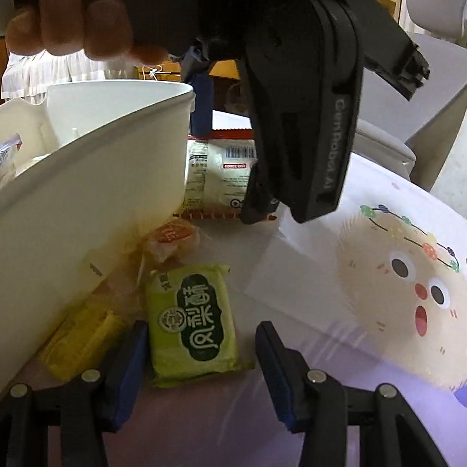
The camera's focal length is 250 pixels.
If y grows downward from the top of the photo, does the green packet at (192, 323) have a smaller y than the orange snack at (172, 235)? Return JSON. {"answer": "no"}
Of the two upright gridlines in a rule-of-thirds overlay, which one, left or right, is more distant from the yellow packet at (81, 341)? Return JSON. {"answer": "right"}
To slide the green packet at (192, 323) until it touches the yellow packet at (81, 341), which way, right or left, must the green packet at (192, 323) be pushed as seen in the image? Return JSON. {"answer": "left"}
